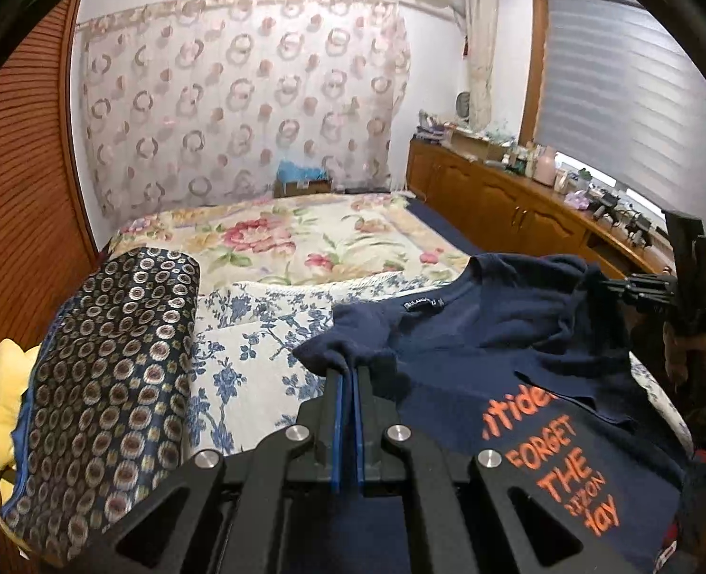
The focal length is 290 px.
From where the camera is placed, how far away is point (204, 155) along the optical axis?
1584mm

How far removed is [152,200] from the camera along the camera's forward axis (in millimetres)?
1574

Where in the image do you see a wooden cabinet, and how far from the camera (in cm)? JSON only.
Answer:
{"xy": [516, 207], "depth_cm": 136.6}

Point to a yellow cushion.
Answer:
(8, 402)

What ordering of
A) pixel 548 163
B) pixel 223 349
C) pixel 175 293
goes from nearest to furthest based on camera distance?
pixel 175 293
pixel 223 349
pixel 548 163

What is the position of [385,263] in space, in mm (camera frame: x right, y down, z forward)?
(106, -78, 945)

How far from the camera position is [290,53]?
1408 mm

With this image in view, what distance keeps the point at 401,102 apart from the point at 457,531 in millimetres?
2345

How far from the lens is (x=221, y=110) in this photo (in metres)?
1.47

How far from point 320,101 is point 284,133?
331mm

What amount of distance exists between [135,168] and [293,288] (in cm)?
161.6

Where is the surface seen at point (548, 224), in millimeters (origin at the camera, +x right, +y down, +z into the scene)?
(975, -320, 1200)

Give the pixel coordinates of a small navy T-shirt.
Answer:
(483, 335)

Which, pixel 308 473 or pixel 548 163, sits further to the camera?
pixel 548 163

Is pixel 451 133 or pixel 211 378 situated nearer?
pixel 211 378

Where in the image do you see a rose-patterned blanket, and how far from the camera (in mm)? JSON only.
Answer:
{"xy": [303, 236], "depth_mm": 1061}

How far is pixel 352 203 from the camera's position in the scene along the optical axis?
4.469 feet

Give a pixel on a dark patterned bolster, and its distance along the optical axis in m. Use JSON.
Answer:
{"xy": [113, 388], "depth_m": 0.134}

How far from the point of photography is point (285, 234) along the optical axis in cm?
106.3

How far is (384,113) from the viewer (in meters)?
1.85

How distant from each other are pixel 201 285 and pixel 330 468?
0.82 meters

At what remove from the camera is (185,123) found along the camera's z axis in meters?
1.41

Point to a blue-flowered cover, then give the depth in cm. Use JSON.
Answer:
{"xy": [250, 346], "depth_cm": 27.4}
